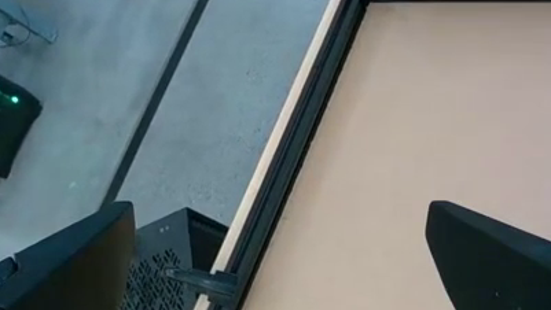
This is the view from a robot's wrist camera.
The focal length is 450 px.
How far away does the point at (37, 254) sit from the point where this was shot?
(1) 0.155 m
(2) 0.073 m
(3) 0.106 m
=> 2
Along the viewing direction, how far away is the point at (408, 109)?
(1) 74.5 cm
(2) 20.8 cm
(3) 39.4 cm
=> 3
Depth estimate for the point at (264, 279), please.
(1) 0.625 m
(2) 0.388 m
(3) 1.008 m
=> 2
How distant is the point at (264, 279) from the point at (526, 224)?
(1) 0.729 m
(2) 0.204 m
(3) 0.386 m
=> 2
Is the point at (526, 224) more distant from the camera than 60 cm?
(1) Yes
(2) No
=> 2
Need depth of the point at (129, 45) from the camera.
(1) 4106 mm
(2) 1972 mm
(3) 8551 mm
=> 2
